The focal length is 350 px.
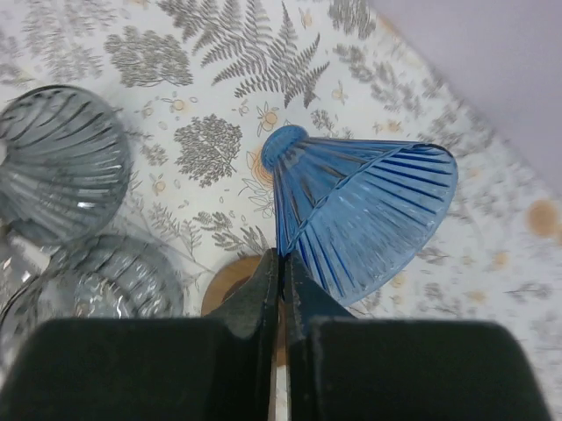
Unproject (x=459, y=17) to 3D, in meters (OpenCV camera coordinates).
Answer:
(0.144, -0.162, 0.279)

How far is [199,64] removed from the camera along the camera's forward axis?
0.985 ft

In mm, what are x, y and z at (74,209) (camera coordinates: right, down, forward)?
(-163, -4, 264)

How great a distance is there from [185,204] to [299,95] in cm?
14.3

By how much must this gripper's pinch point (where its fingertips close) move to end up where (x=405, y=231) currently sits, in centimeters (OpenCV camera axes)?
(5.8, -1.2, 1.0)

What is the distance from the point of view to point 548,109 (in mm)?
292

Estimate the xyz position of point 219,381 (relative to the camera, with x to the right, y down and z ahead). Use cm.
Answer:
(-0.6, 1.6, 3.3)

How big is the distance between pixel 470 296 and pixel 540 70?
21.1 cm

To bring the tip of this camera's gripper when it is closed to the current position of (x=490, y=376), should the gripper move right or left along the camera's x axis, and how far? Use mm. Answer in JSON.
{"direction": "right", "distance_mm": 20}

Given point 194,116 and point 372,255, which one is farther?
point 194,116

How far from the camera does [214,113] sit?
0.990 ft

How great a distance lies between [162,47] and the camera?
11.60 inches

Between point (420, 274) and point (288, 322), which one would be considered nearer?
point (288, 322)

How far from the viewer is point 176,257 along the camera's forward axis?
29.6 cm

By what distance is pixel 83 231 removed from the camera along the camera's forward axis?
0.847 ft

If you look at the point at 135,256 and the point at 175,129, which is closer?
the point at 135,256

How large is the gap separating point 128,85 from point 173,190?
9.7cm

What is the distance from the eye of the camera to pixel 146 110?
292mm

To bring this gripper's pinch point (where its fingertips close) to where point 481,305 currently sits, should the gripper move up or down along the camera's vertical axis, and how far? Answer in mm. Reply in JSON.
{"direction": "down", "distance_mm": 74}

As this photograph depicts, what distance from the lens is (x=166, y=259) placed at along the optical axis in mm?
285

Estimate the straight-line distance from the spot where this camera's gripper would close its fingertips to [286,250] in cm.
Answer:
1.8

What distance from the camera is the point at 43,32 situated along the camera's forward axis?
278mm

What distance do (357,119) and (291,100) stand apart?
6.6 cm

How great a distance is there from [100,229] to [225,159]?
0.381 ft

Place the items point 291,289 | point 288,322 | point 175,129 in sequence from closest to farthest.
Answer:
1. point 288,322
2. point 291,289
3. point 175,129

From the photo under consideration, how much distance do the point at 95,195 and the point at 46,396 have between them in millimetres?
276

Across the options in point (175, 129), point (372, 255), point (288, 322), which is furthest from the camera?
point (175, 129)
